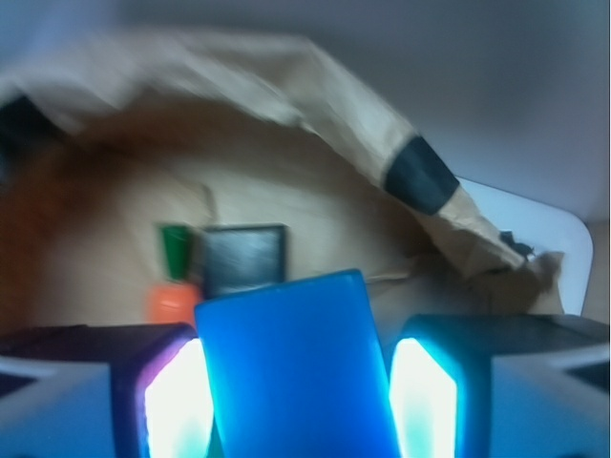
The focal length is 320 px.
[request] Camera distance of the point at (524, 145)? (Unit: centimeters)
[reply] Estimated at 19.7 centimeters.
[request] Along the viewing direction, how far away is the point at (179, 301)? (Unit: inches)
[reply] 6.6 inches, roughly.
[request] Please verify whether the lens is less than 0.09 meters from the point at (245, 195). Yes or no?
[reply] No.
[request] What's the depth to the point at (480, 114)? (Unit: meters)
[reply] 0.200 meters, roughly.
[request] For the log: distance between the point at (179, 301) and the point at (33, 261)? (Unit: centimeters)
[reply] 11.2 centimeters or so.
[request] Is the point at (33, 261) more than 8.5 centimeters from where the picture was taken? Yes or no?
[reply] Yes.
